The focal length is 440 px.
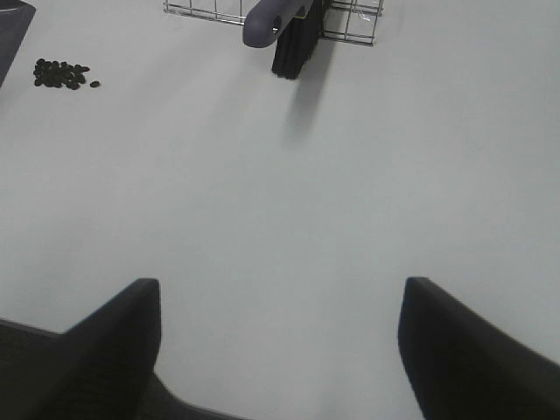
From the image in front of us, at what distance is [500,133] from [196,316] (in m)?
0.381

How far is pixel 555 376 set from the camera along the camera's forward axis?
0.240 feet

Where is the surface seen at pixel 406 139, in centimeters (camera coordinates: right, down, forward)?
(13.9, -6.1, 48.3)

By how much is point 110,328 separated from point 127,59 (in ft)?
1.711

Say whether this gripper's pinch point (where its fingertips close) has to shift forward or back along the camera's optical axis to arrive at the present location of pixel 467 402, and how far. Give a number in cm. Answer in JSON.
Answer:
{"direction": "back", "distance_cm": 3.5}

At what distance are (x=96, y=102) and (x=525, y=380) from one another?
0.512 metres

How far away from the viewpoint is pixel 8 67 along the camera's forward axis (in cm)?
52.7

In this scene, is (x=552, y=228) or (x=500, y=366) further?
(x=552, y=228)

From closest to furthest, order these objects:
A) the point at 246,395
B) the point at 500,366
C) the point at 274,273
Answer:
the point at 500,366 < the point at 246,395 < the point at 274,273

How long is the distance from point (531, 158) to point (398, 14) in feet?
0.946

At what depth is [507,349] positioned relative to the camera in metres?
0.083

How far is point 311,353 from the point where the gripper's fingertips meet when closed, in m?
0.243

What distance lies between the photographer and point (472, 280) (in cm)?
38.6

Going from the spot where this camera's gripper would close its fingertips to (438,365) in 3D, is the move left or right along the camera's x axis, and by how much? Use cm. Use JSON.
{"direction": "right", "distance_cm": 3.5}

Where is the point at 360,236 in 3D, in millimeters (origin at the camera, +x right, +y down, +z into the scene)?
(74, 39, 408)

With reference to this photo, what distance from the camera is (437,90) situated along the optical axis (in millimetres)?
535

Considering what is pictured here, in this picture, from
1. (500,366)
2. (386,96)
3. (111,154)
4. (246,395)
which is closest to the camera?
(500,366)

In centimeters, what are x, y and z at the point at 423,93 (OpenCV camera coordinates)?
(17.4, -12.3, 53.2)

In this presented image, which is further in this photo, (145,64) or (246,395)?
(145,64)

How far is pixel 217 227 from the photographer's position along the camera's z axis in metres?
0.409

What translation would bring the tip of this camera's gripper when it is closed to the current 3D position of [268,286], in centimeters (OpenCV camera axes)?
(-1.1, 4.7, 25.5)

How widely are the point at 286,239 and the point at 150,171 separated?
0.519 feet

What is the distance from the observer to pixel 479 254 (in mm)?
401

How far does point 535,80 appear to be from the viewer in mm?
551

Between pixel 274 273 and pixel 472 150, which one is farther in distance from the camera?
pixel 472 150

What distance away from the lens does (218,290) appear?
37.2 centimetres

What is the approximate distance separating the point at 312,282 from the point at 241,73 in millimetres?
290
